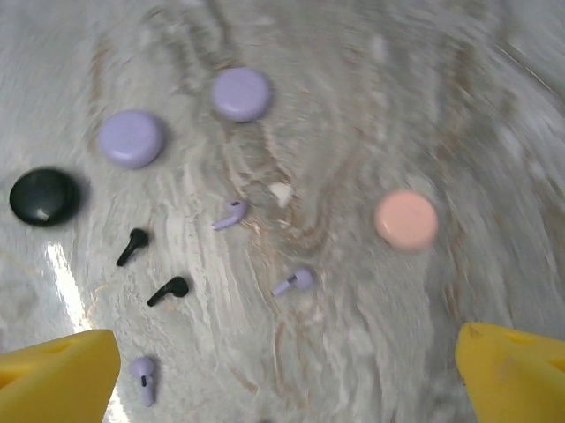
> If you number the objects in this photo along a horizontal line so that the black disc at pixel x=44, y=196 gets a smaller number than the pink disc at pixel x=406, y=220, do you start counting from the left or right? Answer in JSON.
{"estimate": "left"}
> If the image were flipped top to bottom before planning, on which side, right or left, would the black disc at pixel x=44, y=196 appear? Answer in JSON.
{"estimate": "left"}
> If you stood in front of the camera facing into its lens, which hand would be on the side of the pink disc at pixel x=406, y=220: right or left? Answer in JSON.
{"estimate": "left"}
